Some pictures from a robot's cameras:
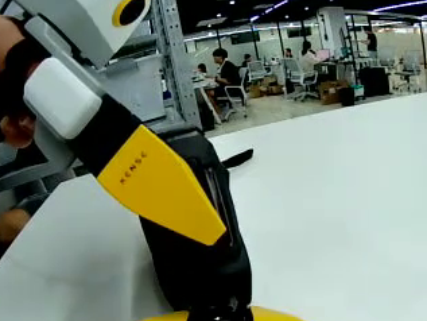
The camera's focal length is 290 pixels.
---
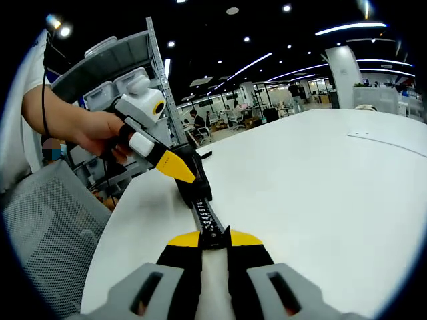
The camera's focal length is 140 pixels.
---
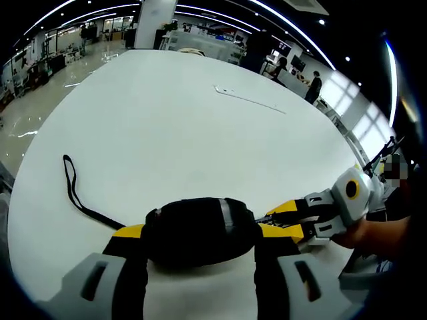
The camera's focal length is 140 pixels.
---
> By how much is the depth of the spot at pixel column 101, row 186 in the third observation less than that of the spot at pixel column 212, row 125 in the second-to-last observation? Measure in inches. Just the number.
204.6
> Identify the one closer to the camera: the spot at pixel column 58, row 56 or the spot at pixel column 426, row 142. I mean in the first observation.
spot at pixel column 58, row 56
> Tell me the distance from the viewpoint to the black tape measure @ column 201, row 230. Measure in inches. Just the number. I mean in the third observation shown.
2.8
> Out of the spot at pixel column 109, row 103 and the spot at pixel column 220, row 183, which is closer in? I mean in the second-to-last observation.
spot at pixel column 220, row 183
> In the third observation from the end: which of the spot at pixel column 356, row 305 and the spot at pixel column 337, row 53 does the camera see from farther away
spot at pixel column 337, row 53
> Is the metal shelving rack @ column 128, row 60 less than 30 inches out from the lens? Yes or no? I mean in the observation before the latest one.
No
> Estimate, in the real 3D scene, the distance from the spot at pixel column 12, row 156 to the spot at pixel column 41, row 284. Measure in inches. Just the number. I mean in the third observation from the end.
47.4
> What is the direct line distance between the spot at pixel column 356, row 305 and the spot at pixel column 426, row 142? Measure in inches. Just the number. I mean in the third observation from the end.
10.6
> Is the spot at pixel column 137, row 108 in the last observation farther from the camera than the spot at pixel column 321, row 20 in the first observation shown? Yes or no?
No
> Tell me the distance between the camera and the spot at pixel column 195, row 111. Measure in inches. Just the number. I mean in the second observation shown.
201.4
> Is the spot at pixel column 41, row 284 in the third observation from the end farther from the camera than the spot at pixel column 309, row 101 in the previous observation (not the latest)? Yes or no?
No
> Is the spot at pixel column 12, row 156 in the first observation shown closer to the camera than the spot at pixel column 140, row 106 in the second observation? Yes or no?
No
